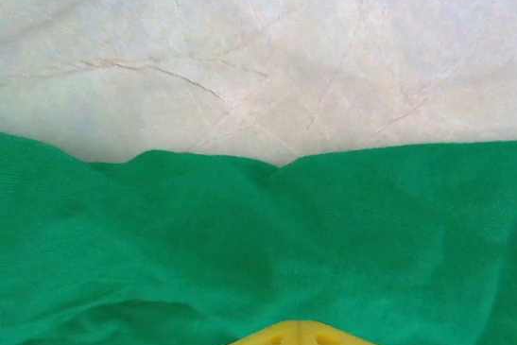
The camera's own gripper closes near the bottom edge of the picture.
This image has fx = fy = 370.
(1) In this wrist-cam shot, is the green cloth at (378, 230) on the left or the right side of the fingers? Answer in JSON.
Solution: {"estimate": "right"}
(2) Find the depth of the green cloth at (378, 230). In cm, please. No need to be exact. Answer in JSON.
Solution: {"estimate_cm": 12}
